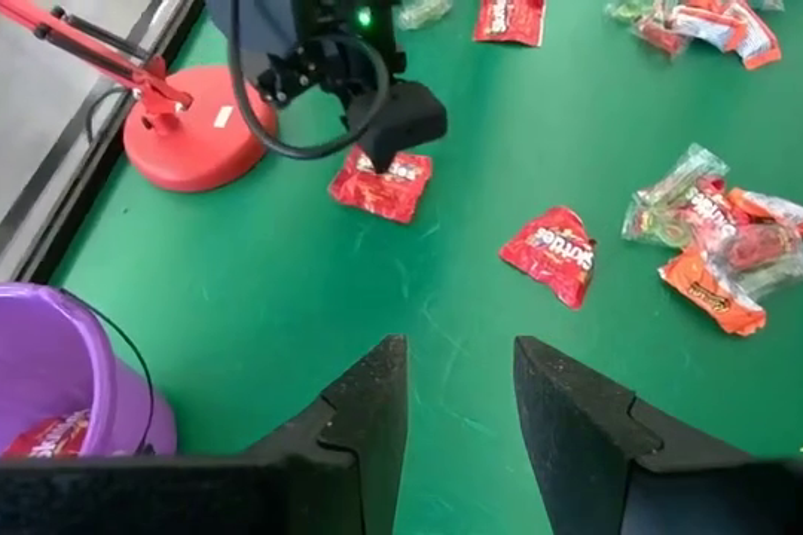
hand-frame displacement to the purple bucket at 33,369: 0.274 m left, 0.118 m down, 0.185 m forward
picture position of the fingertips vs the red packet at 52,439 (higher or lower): Higher
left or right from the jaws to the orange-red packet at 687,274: Right
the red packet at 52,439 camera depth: 0.312 m
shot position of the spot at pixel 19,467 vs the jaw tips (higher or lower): Lower
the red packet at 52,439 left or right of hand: Left
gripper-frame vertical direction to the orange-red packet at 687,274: Down
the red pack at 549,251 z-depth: 0.397 m
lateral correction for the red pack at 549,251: Right
